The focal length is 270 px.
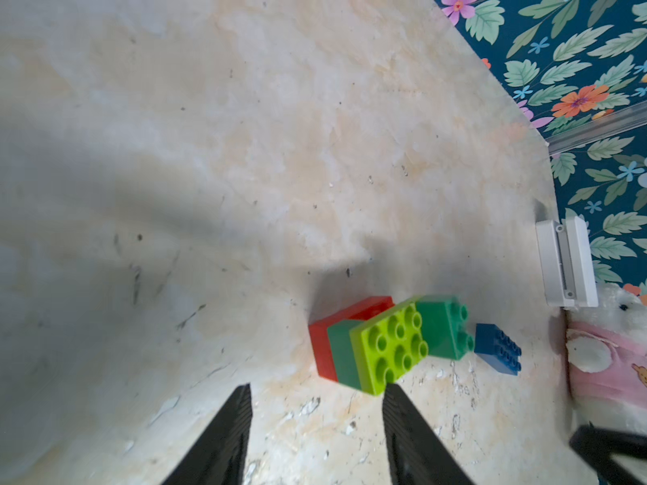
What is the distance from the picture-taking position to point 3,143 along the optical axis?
0.341 ft

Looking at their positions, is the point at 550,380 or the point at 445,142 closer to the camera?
the point at 445,142

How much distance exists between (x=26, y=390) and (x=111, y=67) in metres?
0.134

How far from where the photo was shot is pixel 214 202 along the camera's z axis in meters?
0.150

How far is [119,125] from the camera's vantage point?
128mm

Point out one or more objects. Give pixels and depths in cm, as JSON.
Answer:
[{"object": "loose blue brick", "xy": [497, 348], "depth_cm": 28.2}, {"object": "red brick", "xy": [320, 343], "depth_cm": 16.6}, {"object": "white box", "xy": [564, 264], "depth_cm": 47.3}]

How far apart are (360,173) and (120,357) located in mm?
189

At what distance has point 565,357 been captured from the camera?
1.606 feet

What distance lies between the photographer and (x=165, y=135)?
14.0 centimetres

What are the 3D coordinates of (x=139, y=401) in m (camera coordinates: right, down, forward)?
(-0.080, 0.064, 0.116)

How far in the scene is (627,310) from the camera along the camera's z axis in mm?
463

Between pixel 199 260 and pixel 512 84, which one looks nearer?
pixel 199 260

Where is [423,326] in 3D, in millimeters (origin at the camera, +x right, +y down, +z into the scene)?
(60, 47, 162)

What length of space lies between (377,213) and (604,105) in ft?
2.366

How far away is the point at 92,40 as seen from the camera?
0.127m

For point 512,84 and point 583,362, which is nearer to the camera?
point 583,362

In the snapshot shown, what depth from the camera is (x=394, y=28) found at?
301 millimetres

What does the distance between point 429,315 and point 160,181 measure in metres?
0.161
